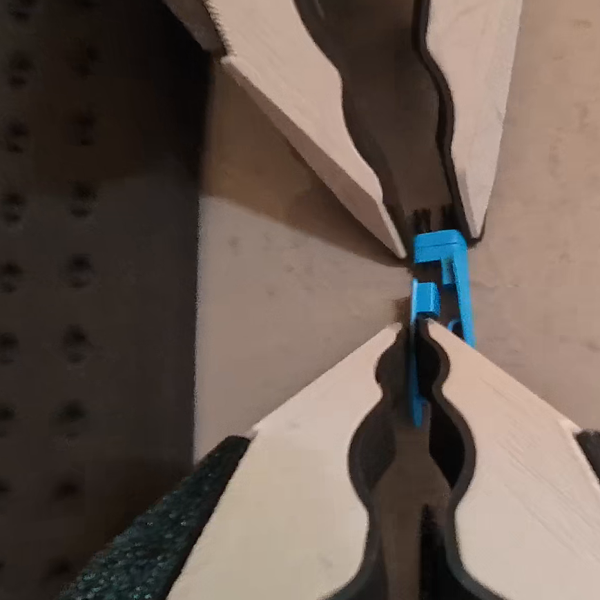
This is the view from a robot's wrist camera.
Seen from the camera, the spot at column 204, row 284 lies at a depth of 0.188 metres.
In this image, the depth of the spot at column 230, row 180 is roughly 0.193 metres.
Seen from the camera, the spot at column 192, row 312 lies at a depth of 0.182 metres.
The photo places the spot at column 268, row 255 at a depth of 0.181 metres.
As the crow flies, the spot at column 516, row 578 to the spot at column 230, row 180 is 0.156 metres.
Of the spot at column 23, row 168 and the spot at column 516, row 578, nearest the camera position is the spot at column 516, row 578.
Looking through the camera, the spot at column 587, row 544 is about 0.064 metres away.
